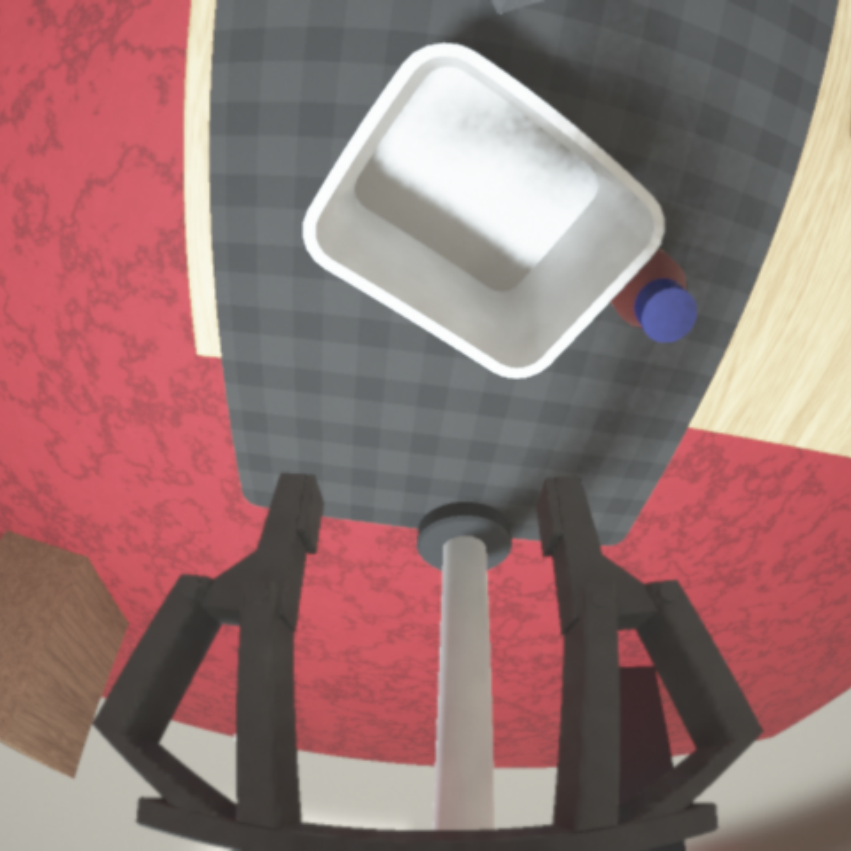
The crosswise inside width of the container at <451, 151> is 10.1 cm.
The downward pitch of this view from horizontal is 51°.
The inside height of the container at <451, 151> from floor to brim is 9.5 cm.
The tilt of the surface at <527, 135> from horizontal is 0°.
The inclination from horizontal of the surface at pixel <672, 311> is 0°.
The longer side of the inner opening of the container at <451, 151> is 12.1 cm.
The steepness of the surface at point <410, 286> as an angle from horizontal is 90°.
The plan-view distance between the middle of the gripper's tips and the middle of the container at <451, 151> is 3.4 cm.
